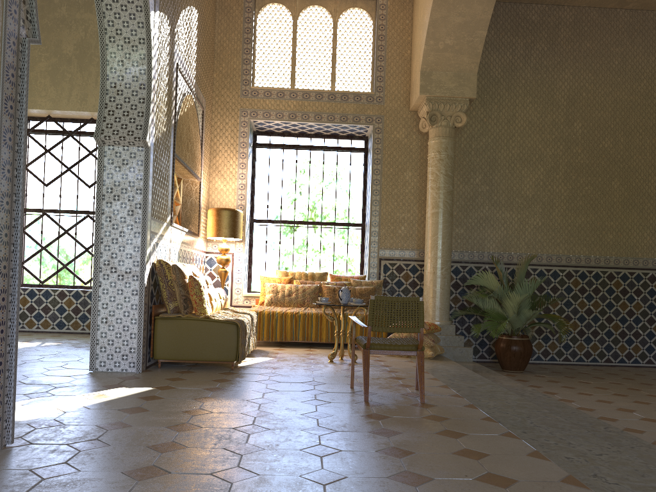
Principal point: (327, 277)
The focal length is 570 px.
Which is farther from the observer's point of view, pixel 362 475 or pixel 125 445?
pixel 125 445

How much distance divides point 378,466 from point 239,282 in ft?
29.8

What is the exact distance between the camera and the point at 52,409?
5530 millimetres

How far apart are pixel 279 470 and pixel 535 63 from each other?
12.3 m

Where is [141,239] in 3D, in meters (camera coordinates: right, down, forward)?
(-2.56, -0.52, 7.76)

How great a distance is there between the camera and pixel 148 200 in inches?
306

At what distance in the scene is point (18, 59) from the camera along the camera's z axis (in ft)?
14.0

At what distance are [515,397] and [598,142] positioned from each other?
868cm

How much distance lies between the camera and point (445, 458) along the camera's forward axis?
14.4 feet

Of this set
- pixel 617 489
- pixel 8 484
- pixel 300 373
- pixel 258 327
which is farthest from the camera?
pixel 258 327

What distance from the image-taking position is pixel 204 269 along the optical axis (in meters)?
12.5

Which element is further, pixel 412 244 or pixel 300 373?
pixel 412 244

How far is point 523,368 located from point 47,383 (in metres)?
8.78

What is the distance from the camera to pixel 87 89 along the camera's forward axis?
41.7 feet

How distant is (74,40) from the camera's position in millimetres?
12703

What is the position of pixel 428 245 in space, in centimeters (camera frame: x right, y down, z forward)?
(216, -70, 1222)

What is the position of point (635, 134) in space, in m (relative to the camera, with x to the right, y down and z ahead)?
(7.17, -3.33, 13.24)

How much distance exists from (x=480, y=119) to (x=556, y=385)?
6328 mm

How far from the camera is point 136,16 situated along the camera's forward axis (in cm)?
756

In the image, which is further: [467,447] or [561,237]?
[561,237]

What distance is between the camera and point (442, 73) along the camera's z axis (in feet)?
39.1

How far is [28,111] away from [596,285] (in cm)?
1359

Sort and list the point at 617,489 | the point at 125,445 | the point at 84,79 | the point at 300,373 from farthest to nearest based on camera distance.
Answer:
the point at 84,79
the point at 300,373
the point at 125,445
the point at 617,489
